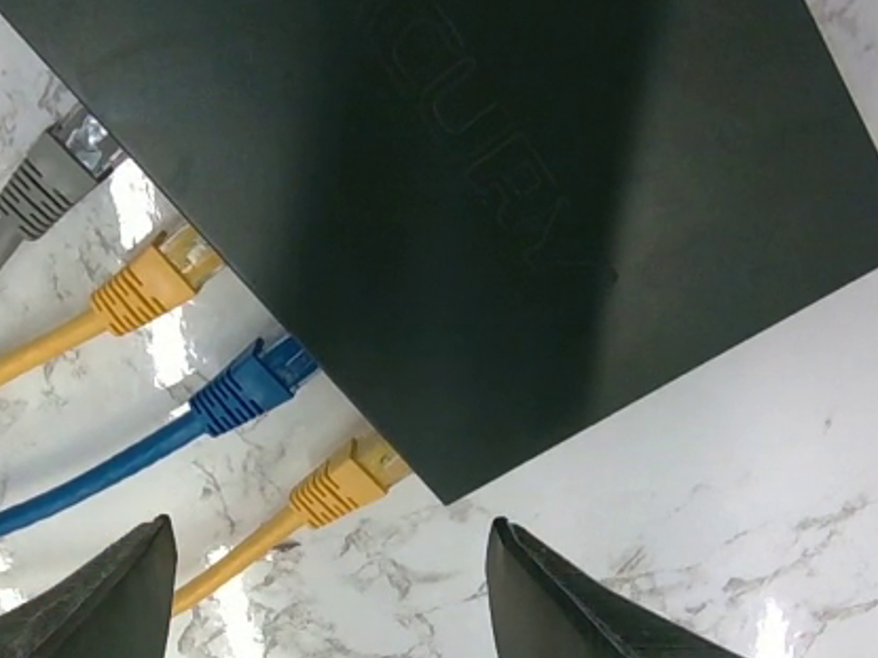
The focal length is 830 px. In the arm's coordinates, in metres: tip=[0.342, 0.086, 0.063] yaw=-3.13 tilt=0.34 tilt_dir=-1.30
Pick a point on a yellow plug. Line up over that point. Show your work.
Yellow plug: pixel (155, 282)
Where the gripper would land: (348, 396)
Error right in the picture ≈ -0.038 m
Error up in the picture ≈ 0.034 m
Picture right, in the arm's axes = (cos(yaw), sin(yaw)) = (cos(-3.13), sin(-3.13)) = (-1.000, -0.012)
Picture up, in the arm's axes = (-sin(yaw), cos(yaw)) = (0.012, -1.000)
Move = error right * picture right + error up * picture up = -0.038 * (-1.000, -0.012) + 0.034 * (0.012, -1.000) = (0.038, -0.034) m
Target = tip + move = (0.342, 0.086) + (0.038, -0.034) = (0.380, 0.052) m
Length of the move = sqrt(0.038^2 + (-0.034)^2) = 0.051 m
Already lined up (within 0.02 m)? 0.051 >= 0.02, so no
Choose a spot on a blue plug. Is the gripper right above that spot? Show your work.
Blue plug: pixel (252, 388)
Where the gripper would land: (348, 396)
Error right in the picture ≈ -0.020 m
Error up in the picture ≈ 0.011 m
Picture right, in the arm's axes = (cos(yaw), sin(yaw)) = (cos(-3.13), sin(-3.13)) = (-1.000, -0.012)
Picture up, in the arm's axes = (-sin(yaw), cos(yaw)) = (0.012, -1.000)
Move = error right * picture right + error up * picture up = -0.020 * (-1.000, -0.012) + 0.011 * (0.012, -1.000) = (0.020, -0.011) m
Target = tip + move = (0.342, 0.086) + (0.020, -0.011) = (0.362, 0.075) m
Length of the move = sqrt(0.020^2 + (-0.011)^2) = 0.023 m
Lined up (within 0.02 m)? 0.023 >= 0.02, so no
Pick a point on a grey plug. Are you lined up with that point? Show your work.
Grey plug: pixel (45, 183)
Where the gripper would land: (348, 396)
Error right in the picture ≈ -0.057 m
Error up in the picture ≈ 0.055 m
Picture right, in the arm's axes = (cos(yaw), sin(yaw)) = (cos(-3.13), sin(-3.13)) = (-1.000, -0.012)
Picture up, in the arm's axes = (-sin(yaw), cos(yaw)) = (0.012, -1.000)
Move = error right * picture right + error up * picture up = -0.057 * (-1.000, -0.012) + 0.055 * (0.012, -1.000) = (0.058, -0.054) m
Target = tip + move = (0.342, 0.086) + (0.058, -0.054) = (0.400, 0.032) m
Length of the move = sqrt(0.058^2 + (-0.054)^2) = 0.079 m
Lined up (within 0.02 m)? 0.079 >= 0.02, so no
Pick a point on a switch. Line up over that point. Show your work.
Switch: pixel (510, 130)
Where the gripper would land: (348, 396)
Error right in the picture ≈ 0.029 m
Error up in the picture ≈ 0.067 m
Picture right, in the arm's axes = (cos(yaw), sin(yaw)) = (cos(-3.13), sin(-3.13)) = (-1.000, -0.012)
Picture up, in the arm's axes = (-sin(yaw), cos(yaw)) = (0.012, -1.000)
Move = error right * picture right + error up * picture up = 0.029 * (-1.000, -0.012) + 0.067 * (0.012, -1.000) = (-0.028, -0.067) m
Target = tip + move = (0.342, 0.086) + (-0.028, -0.067) = (0.314, 0.019) m
Length of the move = sqrt((-0.028)^2 + (-0.067)^2) = 0.073 m
Already lined up (within 0.02 m)? 0.073 >= 0.02, so no
